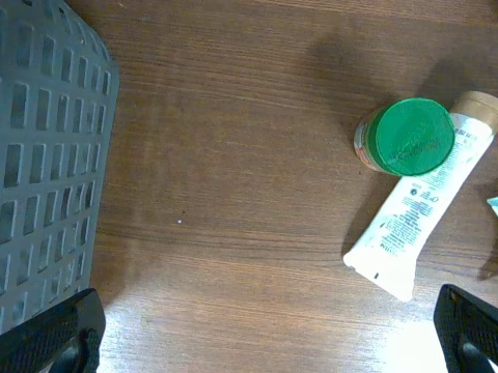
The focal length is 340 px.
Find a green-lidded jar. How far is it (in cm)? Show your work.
Location: (406, 134)
Opposite edges: (404, 99), (404, 175)
Size in pixels = 175 - 99 = 76 px
True size ≈ 6.2 cm
Depth = focal length · true size / size in pixels = 340 · 6.2 / 76 = 27.7 cm
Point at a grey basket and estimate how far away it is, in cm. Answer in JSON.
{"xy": [29, 73], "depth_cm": 20.2}
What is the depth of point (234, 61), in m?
0.354
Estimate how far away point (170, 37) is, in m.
0.353
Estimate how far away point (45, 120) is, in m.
0.228
